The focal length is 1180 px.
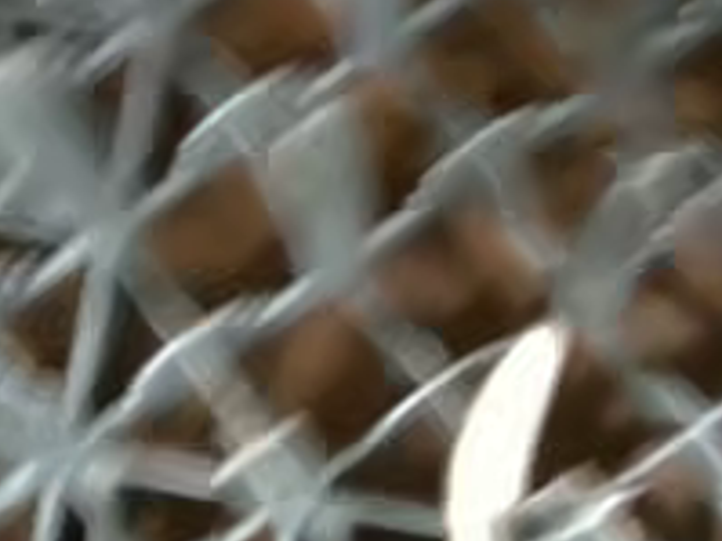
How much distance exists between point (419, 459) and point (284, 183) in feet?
0.22

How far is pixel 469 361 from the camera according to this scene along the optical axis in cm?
25.4

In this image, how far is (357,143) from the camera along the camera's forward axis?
26.7 centimetres

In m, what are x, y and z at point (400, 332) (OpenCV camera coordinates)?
(0.009, 0.014, 0.258)

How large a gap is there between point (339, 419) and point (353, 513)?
0.068ft

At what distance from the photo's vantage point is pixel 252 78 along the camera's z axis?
27.0 centimetres

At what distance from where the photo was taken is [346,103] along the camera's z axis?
10.56 inches

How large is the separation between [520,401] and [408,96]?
0.07 m

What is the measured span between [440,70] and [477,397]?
0.07 meters

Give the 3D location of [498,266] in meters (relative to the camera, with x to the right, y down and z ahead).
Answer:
(0.030, 0.000, 0.261)

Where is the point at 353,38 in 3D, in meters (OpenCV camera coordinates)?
(-0.002, -0.051, 0.269)

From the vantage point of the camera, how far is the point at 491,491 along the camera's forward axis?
24.3 cm

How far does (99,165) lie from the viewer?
26.1cm

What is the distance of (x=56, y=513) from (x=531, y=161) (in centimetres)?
12.9

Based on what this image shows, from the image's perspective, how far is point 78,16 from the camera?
261 millimetres

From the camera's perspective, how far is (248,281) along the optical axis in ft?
0.85

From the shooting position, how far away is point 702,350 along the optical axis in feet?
0.84

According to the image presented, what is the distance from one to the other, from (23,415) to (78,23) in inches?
3.40
